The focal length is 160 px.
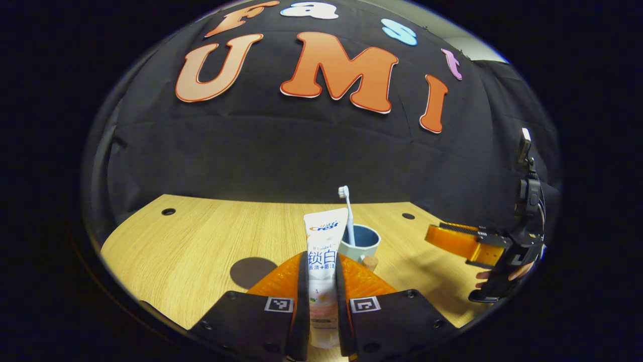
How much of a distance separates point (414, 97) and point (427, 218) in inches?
22.87

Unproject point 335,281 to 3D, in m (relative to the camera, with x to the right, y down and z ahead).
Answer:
(0.010, 0.074, 0.091)

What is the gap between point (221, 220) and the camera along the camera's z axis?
41.5 cm

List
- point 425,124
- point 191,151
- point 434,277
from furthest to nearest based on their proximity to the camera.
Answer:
point 425,124 > point 191,151 > point 434,277

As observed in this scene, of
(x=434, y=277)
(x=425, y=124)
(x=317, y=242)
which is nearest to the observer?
(x=317, y=242)

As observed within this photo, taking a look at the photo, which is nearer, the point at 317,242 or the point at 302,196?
the point at 317,242

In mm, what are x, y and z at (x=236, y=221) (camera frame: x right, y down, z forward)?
(-255, 122, 431)

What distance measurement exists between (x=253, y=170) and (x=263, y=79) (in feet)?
1.140

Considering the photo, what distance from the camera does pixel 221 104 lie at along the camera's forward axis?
14.71 inches

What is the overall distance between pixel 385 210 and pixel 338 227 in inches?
21.37

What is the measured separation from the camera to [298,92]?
413 mm

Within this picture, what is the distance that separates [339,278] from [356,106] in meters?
0.553

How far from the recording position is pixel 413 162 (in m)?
0.622

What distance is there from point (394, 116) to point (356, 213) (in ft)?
1.474

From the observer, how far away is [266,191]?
557 mm

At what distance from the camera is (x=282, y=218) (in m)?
0.491

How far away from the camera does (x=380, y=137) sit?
551 millimetres

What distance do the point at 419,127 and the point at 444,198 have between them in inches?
21.62

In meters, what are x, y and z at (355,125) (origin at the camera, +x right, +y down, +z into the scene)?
(0.121, -0.236, 0.512)

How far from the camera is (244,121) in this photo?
16.71 inches

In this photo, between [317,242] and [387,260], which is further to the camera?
[387,260]

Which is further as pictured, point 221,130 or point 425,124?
point 425,124

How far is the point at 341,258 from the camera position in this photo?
12.2 cm
